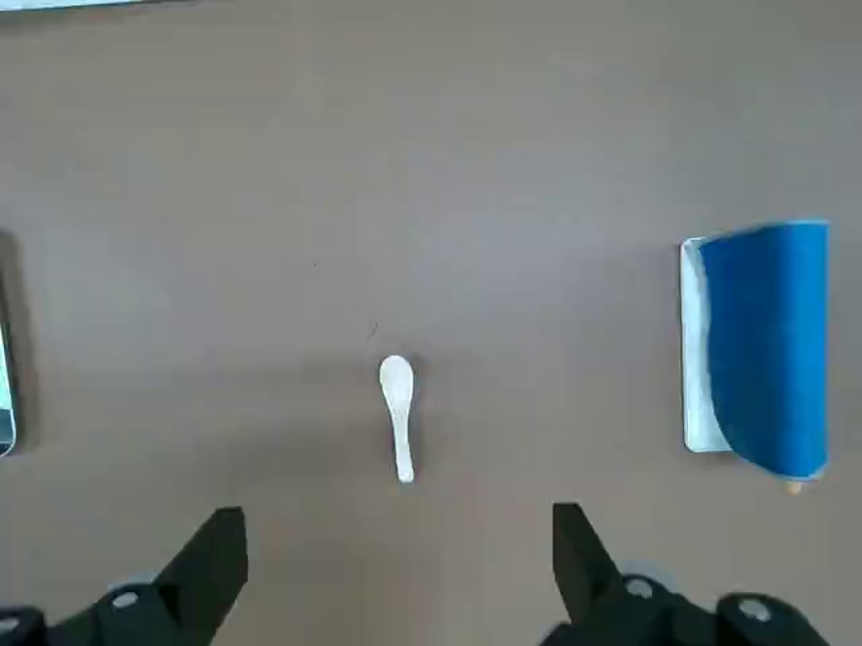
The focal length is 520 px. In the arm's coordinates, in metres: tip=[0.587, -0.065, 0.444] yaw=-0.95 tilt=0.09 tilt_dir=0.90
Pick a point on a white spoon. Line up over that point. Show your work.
White spoon: pixel (396, 373)
Where the gripper would land: (435, 360)
Error right in the picture ≈ -0.043 m
Error up in the picture ≈ -0.012 m
Picture right, in the arm's axes = (cos(yaw), sin(yaw)) = (cos(-0.95), sin(-0.95)) = (0.582, -0.813)
Picture up, in the arm's axes = (-sin(yaw), cos(yaw)) = (0.813, 0.582)
Move = error right * picture right + error up * picture up = -0.043 * (0.582, -0.813) + (-0.012) * (0.813, 0.582) = (-0.035, 0.028) m
New position = tip + move = (0.587, -0.065) + (-0.035, 0.028) = (0.552, -0.037) m
Distance to move = sqrt((-0.035)^2 + 0.028^2) = 0.045 m
Lined up before the move (within 0.02 m)? 0.045 >= 0.02, so no
